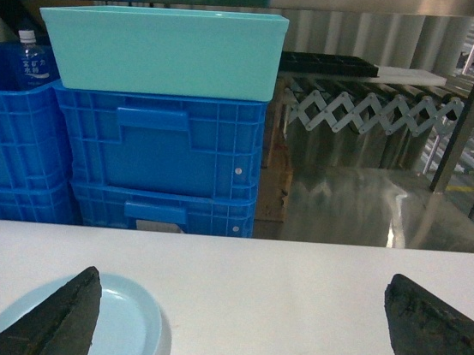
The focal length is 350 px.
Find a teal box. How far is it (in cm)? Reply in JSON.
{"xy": [158, 50], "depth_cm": 44.6}
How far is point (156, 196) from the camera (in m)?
0.561
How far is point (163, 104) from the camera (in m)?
0.487
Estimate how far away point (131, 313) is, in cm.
40.9
